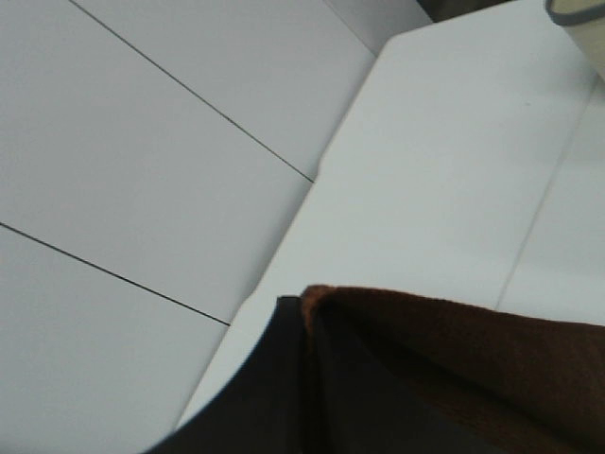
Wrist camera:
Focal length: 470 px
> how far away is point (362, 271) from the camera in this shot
85.8 centimetres or so.
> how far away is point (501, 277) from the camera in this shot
65.3 centimetres or so.
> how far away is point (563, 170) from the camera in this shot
66.9 centimetres or so.
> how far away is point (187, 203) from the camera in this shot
98.2 centimetres or so.
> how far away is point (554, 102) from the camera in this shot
74.3 centimetres or so.
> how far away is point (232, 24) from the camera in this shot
102.8 centimetres or so.
